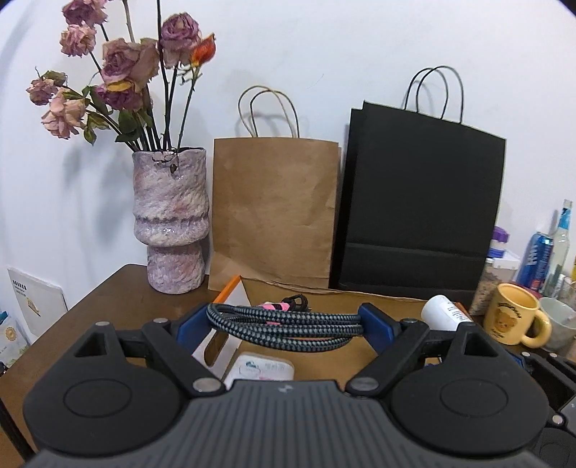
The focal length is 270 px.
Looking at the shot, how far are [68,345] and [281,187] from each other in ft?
1.33

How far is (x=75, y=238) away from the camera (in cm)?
54.9

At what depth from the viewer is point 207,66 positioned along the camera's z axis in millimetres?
406

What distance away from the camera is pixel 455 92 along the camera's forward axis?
38.1 centimetres

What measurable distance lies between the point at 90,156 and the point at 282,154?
45.5 cm

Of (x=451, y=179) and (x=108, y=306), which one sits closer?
(x=451, y=179)

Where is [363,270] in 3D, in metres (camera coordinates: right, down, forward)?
(0.114, 0.045, 0.386)

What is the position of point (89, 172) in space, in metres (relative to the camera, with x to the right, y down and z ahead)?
(-0.461, -0.159, 0.488)

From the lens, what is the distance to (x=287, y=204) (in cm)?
41.2

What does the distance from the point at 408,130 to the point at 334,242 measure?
20.8 cm

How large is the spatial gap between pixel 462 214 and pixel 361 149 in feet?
0.61

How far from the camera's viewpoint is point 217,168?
16.99 inches

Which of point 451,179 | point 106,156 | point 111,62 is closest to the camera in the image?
point 111,62

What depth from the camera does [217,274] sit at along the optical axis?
1.518 feet

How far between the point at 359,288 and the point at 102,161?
0.58m

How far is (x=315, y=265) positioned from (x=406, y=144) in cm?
23.1

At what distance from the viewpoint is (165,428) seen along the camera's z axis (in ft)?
0.13

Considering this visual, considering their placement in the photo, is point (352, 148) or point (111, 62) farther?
point (352, 148)

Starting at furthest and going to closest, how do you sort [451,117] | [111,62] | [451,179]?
1. [451,117]
2. [451,179]
3. [111,62]

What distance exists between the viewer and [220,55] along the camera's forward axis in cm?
39.9

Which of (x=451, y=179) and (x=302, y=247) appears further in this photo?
(x=302, y=247)

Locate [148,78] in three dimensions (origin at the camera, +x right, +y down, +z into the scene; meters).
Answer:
(-0.176, -0.206, 0.263)

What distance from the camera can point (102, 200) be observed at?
508mm
